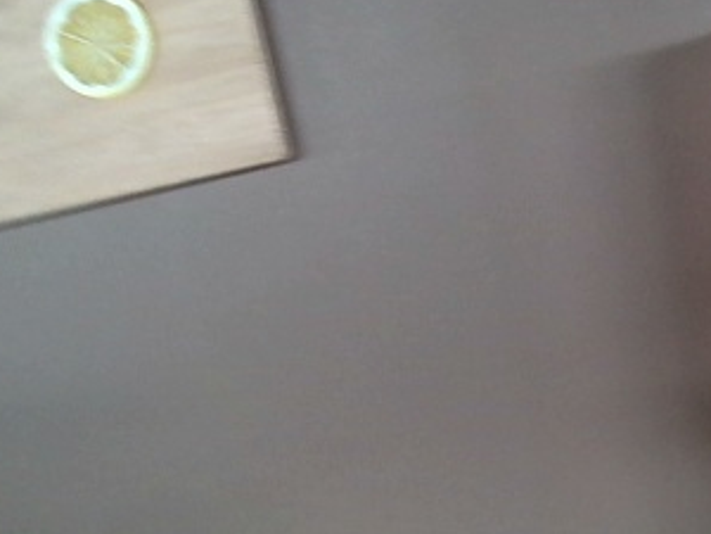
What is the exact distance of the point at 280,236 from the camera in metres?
0.535

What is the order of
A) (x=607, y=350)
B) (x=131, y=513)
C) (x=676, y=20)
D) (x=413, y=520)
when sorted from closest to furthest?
1. (x=676, y=20)
2. (x=607, y=350)
3. (x=413, y=520)
4. (x=131, y=513)

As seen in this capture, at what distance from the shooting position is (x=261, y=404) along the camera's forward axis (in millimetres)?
552

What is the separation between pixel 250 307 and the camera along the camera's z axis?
54.5cm

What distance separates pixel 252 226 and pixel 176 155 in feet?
0.186

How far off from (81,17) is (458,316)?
26.3 centimetres

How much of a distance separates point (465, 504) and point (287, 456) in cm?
11.0

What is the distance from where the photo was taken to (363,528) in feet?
1.809

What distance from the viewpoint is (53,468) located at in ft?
1.925

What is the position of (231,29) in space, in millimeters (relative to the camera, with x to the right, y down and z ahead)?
(-65, -127, 511)

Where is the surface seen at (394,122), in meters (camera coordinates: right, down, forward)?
(0.023, -0.079, 0.512)

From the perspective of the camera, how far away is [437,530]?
54.2 centimetres

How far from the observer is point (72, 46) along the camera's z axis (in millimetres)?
529

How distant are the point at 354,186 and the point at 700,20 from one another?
0.677 ft

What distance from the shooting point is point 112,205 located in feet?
1.812

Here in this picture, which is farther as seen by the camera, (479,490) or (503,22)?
(479,490)

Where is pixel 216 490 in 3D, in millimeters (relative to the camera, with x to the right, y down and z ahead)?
(-83, 136, 567)

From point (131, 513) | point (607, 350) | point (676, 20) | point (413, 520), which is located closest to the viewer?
point (676, 20)

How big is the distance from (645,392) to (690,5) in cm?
21.2

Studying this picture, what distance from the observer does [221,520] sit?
22.40 inches

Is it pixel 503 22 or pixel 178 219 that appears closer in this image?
pixel 503 22

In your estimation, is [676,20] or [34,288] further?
[34,288]

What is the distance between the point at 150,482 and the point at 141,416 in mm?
43
